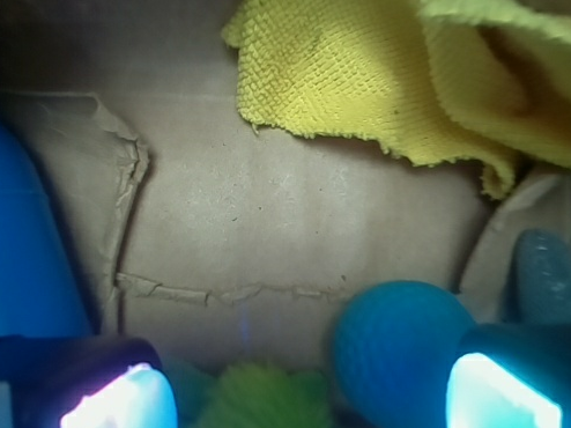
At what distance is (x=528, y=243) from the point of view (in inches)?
4.70

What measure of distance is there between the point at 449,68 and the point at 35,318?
0.12 metres

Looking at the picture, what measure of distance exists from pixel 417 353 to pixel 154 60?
0.11 meters

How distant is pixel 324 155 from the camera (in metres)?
0.12

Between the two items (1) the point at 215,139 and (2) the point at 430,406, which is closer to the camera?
(2) the point at 430,406

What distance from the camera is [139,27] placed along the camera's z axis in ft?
0.37

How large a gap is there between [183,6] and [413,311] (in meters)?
0.11

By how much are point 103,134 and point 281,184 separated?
2.18 inches

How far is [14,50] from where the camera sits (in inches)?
4.36

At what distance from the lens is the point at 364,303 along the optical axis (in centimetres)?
10.2

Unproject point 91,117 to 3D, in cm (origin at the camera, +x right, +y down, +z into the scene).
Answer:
(-5.8, -2.9, 11.4)

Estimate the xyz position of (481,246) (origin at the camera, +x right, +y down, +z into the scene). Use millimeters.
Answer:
(65, 11, 123)

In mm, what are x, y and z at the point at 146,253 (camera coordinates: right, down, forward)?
(-42, 12, 116)

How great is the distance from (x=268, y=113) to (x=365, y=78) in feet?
0.10

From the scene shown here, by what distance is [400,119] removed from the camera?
0.11 meters

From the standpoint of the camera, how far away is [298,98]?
0.12m

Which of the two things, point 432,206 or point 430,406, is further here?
point 432,206

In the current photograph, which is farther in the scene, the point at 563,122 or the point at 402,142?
the point at 402,142

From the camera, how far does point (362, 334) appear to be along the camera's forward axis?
0.10 metres

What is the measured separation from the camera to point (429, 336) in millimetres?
92
